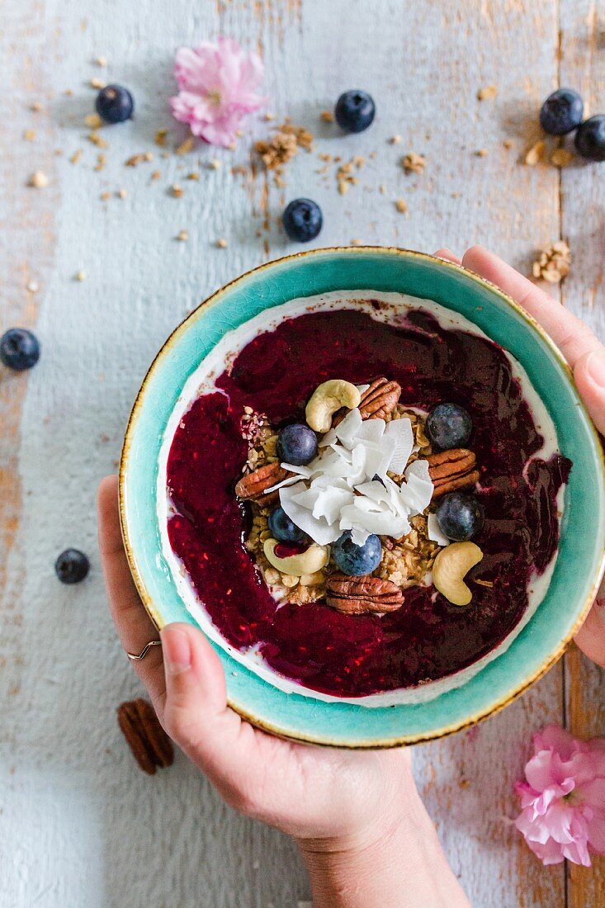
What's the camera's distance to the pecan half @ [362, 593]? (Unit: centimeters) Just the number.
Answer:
41
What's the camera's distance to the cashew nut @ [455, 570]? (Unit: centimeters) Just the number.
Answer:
41
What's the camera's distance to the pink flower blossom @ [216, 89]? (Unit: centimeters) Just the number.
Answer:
45
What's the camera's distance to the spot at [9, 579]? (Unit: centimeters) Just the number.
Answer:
46
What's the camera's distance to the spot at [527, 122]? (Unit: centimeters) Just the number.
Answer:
46
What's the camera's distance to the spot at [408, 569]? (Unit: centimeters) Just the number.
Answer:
41
